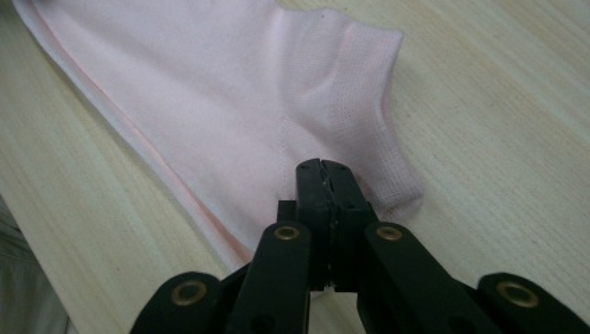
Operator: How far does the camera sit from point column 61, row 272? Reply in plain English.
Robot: Estimated at 0.117 m.
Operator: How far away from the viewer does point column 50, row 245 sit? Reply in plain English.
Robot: Approximately 0.119 m.
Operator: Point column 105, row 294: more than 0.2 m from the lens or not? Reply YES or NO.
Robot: NO
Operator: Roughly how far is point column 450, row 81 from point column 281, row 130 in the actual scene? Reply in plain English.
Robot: 0.072 m
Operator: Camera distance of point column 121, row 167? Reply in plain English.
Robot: 0.124 m or so.
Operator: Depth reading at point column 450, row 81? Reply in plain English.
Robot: Roughly 0.120 m.
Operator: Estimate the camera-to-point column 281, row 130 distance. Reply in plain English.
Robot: Maybe 0.102 m.
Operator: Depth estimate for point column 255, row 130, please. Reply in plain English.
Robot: It's 0.104 m away.
